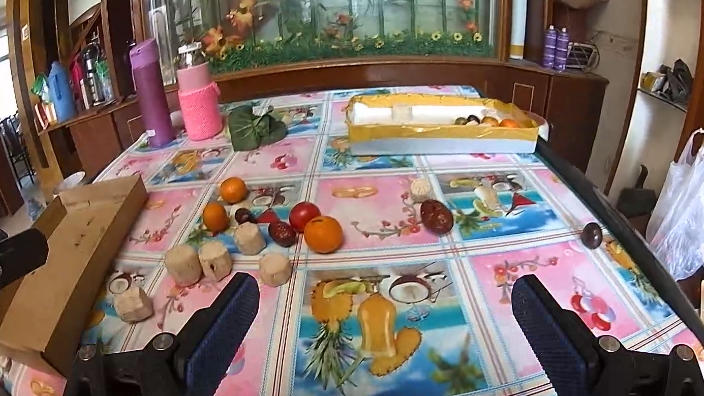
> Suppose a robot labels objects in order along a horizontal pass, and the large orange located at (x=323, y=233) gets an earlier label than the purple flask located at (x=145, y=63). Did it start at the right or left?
right
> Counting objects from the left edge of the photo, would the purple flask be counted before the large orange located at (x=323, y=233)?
yes
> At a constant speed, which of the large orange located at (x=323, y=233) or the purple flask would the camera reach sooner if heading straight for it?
the large orange
